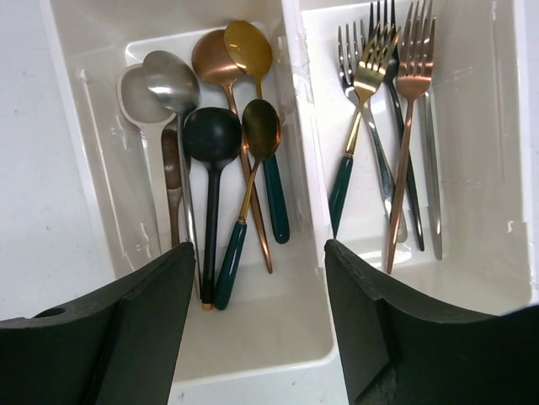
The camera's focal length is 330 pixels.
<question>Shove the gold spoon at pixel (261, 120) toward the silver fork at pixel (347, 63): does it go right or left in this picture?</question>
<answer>right</answer>
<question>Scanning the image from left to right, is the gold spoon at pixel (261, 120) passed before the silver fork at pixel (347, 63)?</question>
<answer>yes</answer>
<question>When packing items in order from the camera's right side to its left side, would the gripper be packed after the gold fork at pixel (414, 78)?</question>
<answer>yes</answer>
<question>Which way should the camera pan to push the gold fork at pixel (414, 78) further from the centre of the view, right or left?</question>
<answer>left</answer>
